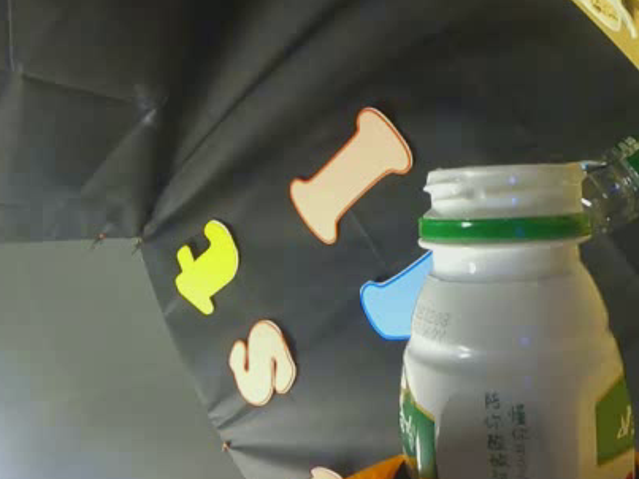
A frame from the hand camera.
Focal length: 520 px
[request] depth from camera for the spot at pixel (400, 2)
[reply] 34.7 inches
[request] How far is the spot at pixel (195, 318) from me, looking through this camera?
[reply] 52.7 inches
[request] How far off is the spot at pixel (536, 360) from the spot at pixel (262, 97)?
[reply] 42.2 inches
